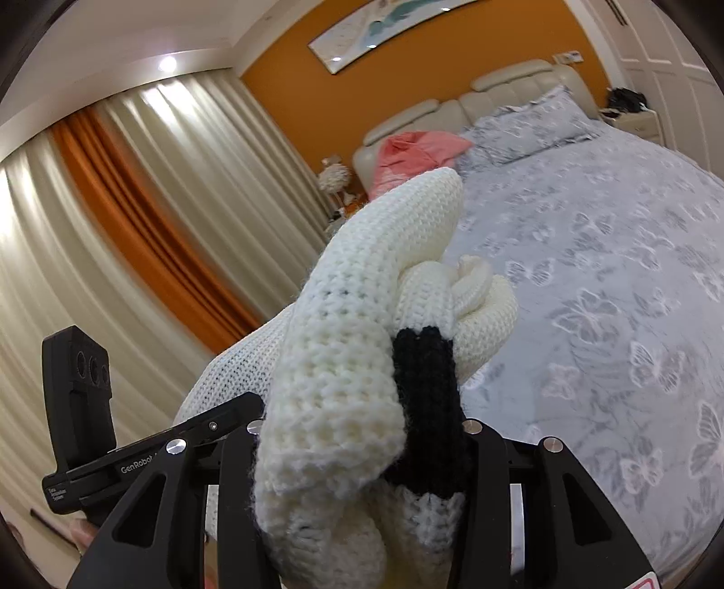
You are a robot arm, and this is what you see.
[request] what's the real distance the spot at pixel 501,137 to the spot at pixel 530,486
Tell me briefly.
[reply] Around 5.2 ft.
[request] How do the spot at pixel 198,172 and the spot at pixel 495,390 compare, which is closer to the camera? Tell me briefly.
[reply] I'd say the spot at pixel 495,390.
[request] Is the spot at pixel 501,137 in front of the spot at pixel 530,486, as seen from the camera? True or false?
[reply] False
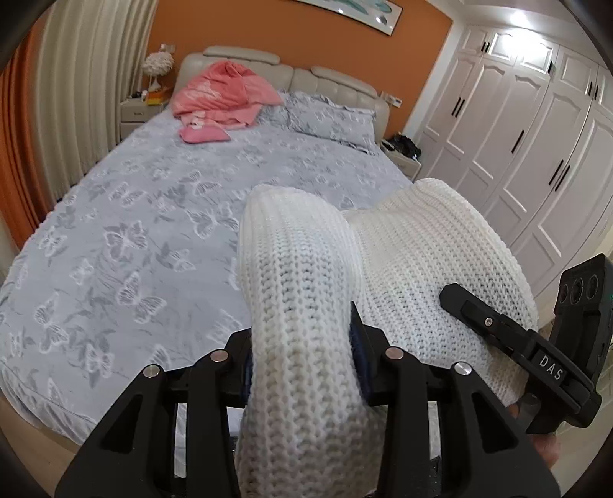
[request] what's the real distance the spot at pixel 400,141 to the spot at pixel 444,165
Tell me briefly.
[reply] Around 1.8 ft.
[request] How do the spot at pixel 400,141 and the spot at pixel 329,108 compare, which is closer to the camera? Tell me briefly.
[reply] I'd say the spot at pixel 329,108.
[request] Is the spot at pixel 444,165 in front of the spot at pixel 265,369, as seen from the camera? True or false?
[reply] False
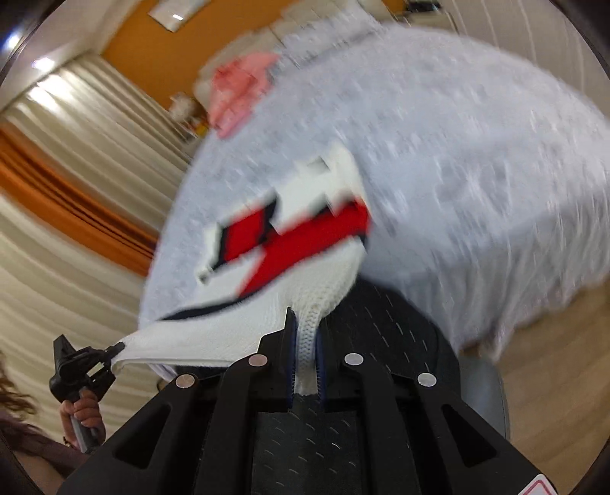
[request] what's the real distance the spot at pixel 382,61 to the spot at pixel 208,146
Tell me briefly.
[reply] Around 3.8 ft.
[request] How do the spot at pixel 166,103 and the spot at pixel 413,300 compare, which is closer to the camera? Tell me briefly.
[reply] I'd say the spot at pixel 413,300.
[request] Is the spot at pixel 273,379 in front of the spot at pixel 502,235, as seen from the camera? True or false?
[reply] True
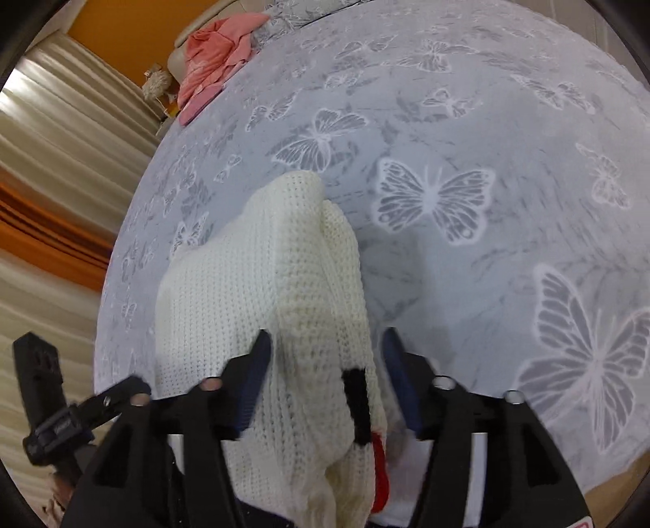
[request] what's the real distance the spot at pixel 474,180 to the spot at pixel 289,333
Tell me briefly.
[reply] Around 0.6 ft.
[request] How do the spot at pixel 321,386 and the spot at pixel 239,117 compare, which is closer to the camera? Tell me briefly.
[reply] I'd say the spot at pixel 321,386.
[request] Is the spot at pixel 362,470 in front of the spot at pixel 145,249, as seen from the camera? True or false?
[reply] True
